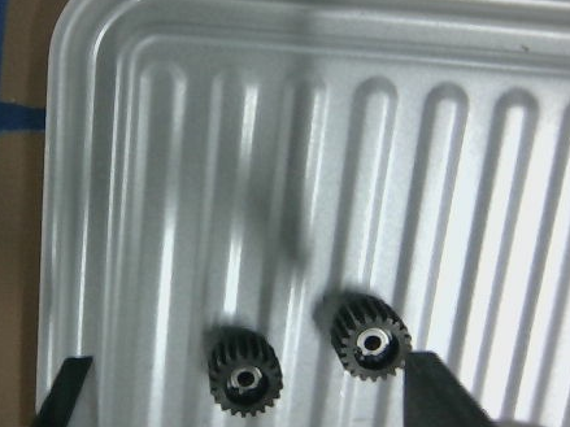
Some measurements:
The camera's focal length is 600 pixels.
The small black toothed bearing gear at 244,369 is roughly 0.021 m across.
The distance from the small black toothed bearing gear at 244,369 to the ribbed metal tray at 275,138 is 0.068 m.
The estimated depth of the ribbed metal tray from the camera is 0.173 m.
